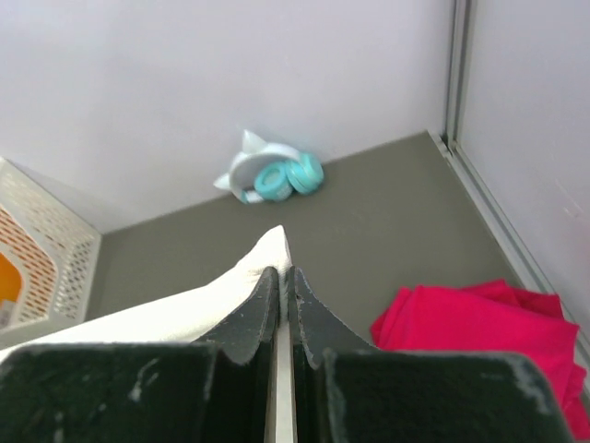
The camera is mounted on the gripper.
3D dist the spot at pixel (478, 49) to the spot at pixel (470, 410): 69.9 cm.
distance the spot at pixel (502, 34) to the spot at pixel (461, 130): 25.8 cm.
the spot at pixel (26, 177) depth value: 71.9 cm.
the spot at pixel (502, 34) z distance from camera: 51.4 cm.
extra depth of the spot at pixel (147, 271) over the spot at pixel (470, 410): 75.4 cm.
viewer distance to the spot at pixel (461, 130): 75.6 cm.
